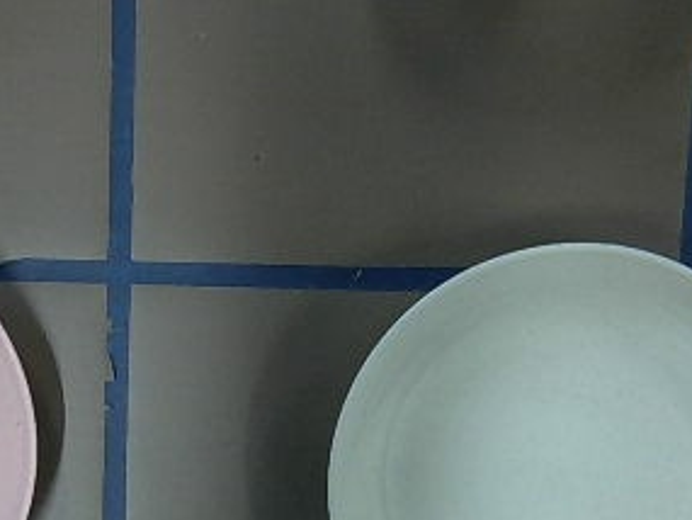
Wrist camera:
What depth would a depth sensor at the camera report for the spot near (569, 477) (centimeters)? -> roughly 49.5 cm
Range to the spot at (321, 511) (centimeters)? -> roughly 49.0 cm
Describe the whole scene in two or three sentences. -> A dull grey surface is divided by blue lines that cross at the left. A large, round, pale green dish sits at the lower right, partly cut off by the frame. The edge of a round pink object shows at the lower left.
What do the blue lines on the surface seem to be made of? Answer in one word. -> Tape
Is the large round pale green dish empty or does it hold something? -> The part of the dish in view is empty.
